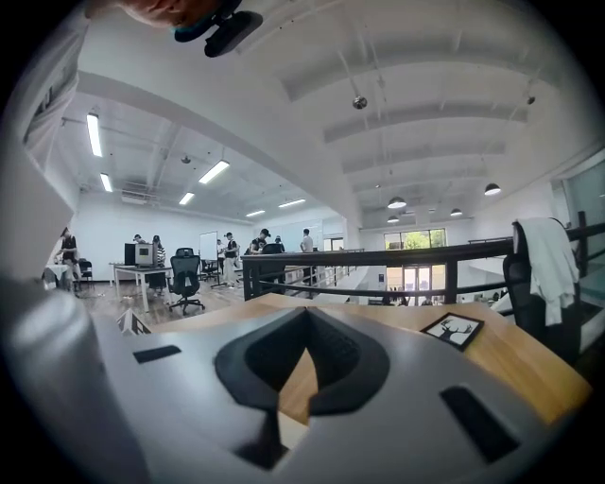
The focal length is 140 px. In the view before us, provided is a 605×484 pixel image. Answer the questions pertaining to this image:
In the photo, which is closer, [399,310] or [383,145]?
[399,310]

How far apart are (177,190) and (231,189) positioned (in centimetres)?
227.3

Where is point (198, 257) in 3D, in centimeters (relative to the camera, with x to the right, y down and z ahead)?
(-186.8, 32.8, 212.1)

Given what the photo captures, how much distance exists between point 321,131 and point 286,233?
152.39 inches

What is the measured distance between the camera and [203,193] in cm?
497.1

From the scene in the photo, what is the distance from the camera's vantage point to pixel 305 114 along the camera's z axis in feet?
7.59

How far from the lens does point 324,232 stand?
226.64 inches

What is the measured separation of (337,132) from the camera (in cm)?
281.3

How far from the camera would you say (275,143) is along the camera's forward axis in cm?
160.3

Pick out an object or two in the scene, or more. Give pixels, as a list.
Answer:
- white garment (543, 255)

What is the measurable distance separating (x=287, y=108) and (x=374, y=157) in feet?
9.42

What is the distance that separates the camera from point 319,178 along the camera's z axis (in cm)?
269.3

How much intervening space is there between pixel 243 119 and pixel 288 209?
487.8cm

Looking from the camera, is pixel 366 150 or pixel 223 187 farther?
pixel 223 187

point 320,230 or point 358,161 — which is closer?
point 358,161

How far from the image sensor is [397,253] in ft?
2.23

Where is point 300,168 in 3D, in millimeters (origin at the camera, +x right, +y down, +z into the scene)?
(-90, -1093, 2095)

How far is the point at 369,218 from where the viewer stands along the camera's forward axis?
6.02m
